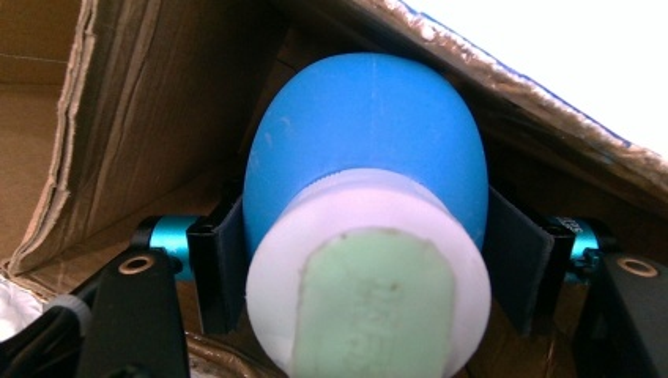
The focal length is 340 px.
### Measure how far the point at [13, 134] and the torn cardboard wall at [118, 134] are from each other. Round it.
I get 7 centimeters.

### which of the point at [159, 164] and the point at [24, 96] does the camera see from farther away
The farther one is the point at [24, 96].

